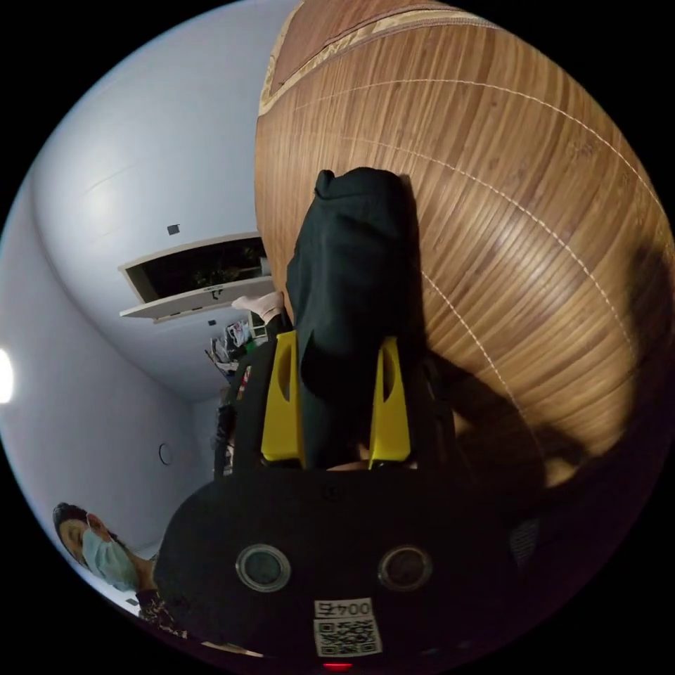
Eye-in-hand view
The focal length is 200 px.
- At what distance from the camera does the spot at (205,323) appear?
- around 308.6 cm
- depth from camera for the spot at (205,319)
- around 302.4 cm
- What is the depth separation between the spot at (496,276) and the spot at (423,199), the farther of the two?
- around 2.9 cm
